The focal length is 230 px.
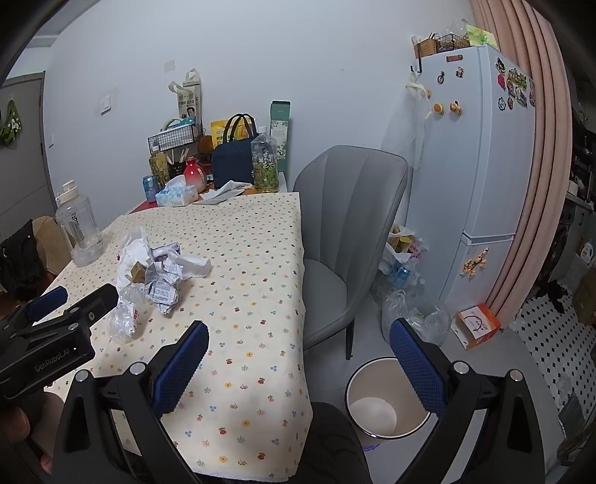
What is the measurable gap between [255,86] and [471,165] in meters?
1.04

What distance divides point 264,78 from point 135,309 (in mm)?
1120

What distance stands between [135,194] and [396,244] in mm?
1573

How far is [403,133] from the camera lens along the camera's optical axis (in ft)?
3.30

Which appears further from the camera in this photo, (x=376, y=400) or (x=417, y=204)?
(x=417, y=204)

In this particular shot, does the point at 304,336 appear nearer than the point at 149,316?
No

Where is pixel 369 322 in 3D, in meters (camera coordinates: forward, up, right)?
(1.177, -0.372, 0.392)

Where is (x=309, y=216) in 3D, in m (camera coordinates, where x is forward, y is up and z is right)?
(0.888, 0.150, 0.046)

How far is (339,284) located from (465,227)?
2.027 feet

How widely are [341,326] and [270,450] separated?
0.56 metres

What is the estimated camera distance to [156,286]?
294 millimetres

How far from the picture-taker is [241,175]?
0.80 meters

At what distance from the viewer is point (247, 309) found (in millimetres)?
313

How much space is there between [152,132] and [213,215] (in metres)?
0.85

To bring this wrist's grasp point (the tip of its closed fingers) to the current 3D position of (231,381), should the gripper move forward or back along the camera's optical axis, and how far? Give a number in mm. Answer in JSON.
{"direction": "forward", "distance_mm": 89}

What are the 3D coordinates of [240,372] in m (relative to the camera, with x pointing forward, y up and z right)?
(0.229, -0.132, -0.064)

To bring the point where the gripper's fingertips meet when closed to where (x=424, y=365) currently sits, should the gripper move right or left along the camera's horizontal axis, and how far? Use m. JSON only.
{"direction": "right", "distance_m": 0.049}

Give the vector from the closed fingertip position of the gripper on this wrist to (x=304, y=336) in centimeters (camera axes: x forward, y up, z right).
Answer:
(49.2, -19.5, 1.6)

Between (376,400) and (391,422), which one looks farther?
(376,400)

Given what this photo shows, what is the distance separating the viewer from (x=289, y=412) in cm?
19.5

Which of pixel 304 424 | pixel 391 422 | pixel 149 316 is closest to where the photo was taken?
pixel 304 424

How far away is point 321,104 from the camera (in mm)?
956

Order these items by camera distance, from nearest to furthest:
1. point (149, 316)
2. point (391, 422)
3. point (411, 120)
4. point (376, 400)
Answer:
1. point (149, 316)
2. point (391, 422)
3. point (376, 400)
4. point (411, 120)

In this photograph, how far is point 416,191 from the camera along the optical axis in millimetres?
1131

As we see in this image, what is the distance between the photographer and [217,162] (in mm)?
774

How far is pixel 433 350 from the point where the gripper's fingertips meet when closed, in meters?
0.08

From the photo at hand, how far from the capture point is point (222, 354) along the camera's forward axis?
0.817 feet
